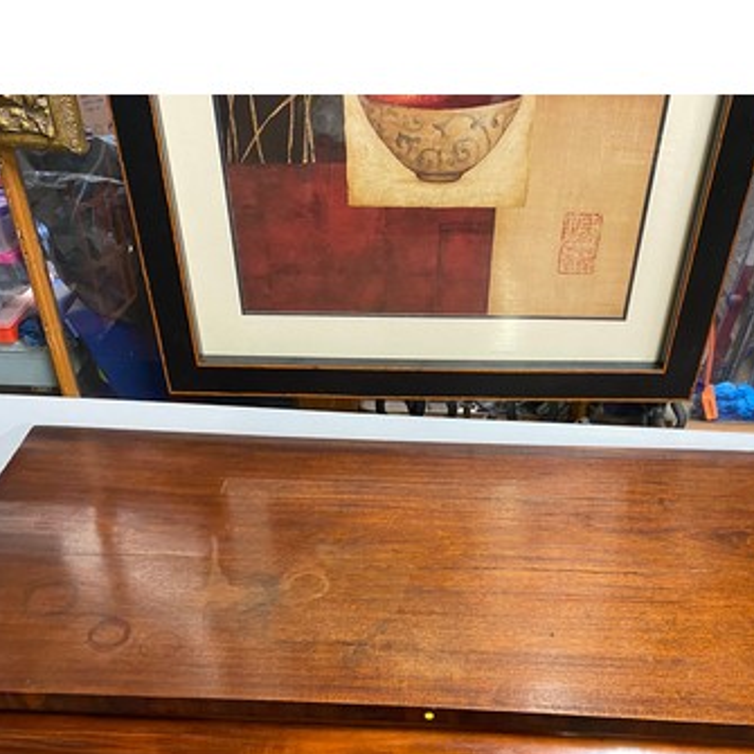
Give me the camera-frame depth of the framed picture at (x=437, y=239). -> 1.6 m
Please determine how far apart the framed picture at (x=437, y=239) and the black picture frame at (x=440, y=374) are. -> 0.2 m
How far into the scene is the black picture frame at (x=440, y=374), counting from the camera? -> 1.7 m
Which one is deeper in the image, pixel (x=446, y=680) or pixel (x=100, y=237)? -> pixel (x=100, y=237)
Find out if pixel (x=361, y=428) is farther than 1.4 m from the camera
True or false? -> true
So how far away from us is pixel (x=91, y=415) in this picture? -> 1.8 m
